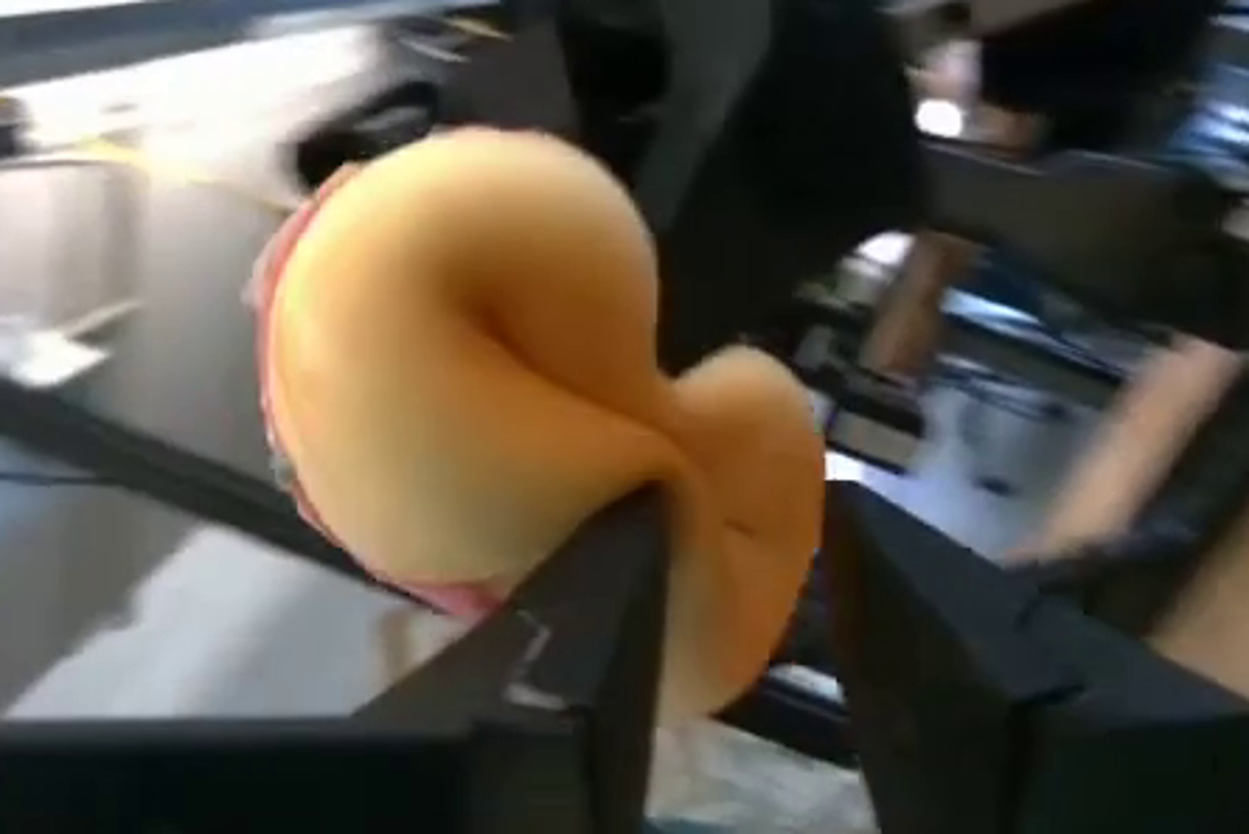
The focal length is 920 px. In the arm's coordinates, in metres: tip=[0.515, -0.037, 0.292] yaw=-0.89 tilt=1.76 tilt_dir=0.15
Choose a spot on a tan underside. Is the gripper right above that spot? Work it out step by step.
Tan underside: pixel (540, 394)
Where the gripper would land: (761, 529)
Offset right in the image ≈ 0.005 m, after correcting for the viewing angle (in raw pixels, the point is left of the landing spot)
Offset up in the image ≈ -0.012 m, after correcting for the viewing angle (in raw pixels, the point is above the landing spot)
Image right, in the arm's axes = (cos(yaw), sin(yaw)) = (cos(-0.89), sin(-0.89)) = (0.629, -0.777)
Image up, in the arm's axes = (-sin(yaw), cos(yaw)) = (0.777, 0.629)
Move = offset right × image right + offset up × image up = 0.005 × (0.629, -0.777) + (-0.012) × (0.777, 0.629) = (-0.006, -0.011) m
New position = tip + move = (0.515, -0.037) + (-0.006, -0.011) = (0.509, -0.048) m
Distance to move = √((-0.006)² + (-0.011)²) = 0.013 m
Lined up (within 0.02 m)? 0.013 < 0.02, so yes
